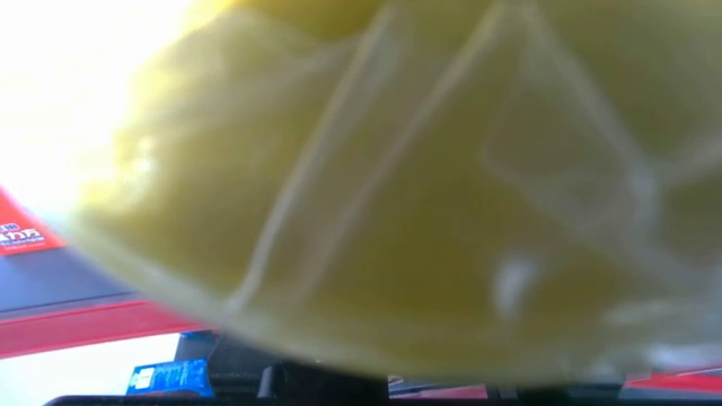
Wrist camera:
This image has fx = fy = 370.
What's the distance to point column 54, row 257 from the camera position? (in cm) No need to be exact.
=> 34 cm
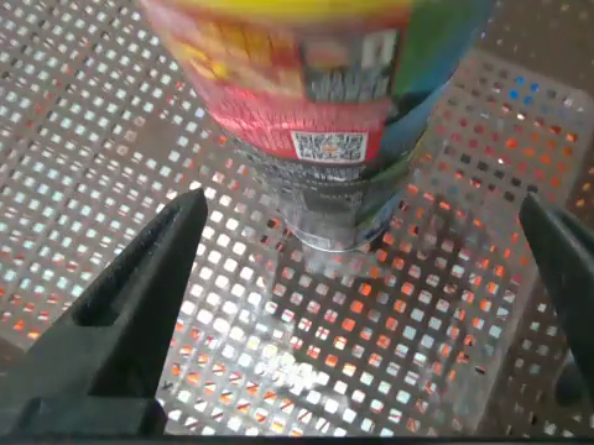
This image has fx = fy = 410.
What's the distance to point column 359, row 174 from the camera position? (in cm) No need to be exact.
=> 9 cm
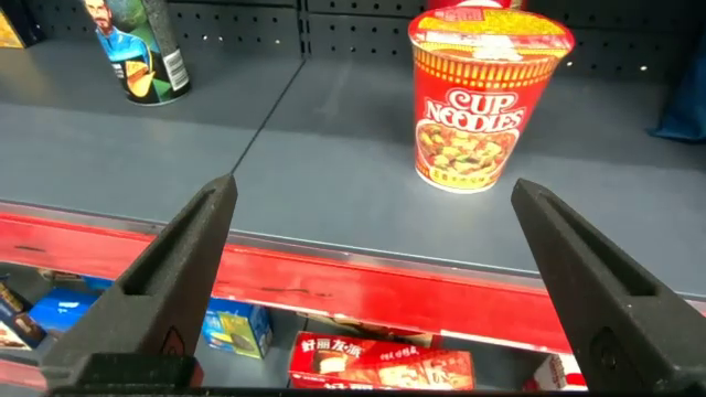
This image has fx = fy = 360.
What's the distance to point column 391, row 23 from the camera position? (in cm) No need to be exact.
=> 43 cm
